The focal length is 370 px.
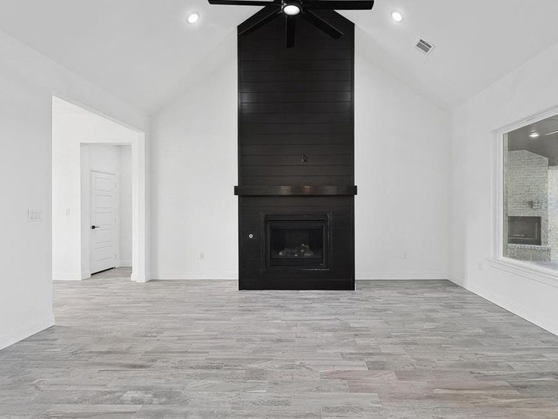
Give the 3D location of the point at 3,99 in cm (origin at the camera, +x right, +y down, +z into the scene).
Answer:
(-241, -97, 340)

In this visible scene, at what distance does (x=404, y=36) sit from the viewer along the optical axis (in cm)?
473

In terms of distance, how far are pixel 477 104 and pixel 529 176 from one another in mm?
1416

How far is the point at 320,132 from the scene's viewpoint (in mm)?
5548

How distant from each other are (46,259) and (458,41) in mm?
5027

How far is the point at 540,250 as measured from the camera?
3.98 meters

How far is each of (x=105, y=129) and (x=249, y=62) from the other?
9.17 ft

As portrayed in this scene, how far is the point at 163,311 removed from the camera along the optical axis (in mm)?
4451

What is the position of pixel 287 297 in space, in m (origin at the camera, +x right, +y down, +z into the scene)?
(0.12, 1.18, 5.02)

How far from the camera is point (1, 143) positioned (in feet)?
11.2

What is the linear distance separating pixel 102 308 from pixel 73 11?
3214 millimetres

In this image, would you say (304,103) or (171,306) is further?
(304,103)

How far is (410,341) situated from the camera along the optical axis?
10.9 ft

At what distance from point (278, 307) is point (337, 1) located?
3321mm

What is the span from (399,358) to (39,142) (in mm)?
3942

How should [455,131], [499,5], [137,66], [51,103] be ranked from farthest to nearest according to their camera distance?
1. [455,131]
2. [137,66]
3. [51,103]
4. [499,5]

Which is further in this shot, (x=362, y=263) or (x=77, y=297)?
(x=362, y=263)

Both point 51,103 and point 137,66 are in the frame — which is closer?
point 51,103

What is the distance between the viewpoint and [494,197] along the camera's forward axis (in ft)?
15.7

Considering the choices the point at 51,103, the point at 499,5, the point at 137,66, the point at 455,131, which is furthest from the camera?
the point at 455,131

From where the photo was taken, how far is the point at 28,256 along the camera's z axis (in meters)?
3.73

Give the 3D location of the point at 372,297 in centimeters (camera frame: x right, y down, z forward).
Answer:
(127, 118, 498)

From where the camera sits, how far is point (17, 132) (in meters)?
3.59
